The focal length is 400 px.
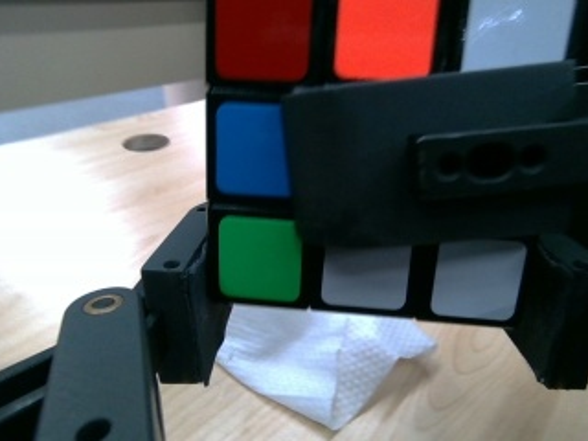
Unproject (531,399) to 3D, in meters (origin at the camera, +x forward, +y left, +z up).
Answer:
(0.204, -0.127, -0.096)

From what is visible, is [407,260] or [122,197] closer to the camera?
[407,260]

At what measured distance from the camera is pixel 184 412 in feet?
0.645

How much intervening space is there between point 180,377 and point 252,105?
0.170ft

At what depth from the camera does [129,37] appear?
1.546 metres

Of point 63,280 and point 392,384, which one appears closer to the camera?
point 392,384

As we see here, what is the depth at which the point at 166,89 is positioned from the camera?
1774mm

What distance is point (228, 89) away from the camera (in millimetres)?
63

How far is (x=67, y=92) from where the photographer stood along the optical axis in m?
1.484

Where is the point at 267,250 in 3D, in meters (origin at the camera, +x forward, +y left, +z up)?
(0.072, 0.005, -0.005)

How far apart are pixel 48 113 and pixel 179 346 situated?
169.8 centimetres

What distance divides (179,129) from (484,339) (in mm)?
403

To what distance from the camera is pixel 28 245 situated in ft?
0.981

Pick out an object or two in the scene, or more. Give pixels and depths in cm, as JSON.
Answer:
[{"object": "crumpled white paper tissue", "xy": [322, 361], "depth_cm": 21.8}]

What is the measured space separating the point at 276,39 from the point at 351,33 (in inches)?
0.49

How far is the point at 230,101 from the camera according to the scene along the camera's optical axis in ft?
0.208

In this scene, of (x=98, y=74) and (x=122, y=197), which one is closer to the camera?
(x=122, y=197)

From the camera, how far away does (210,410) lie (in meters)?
0.198
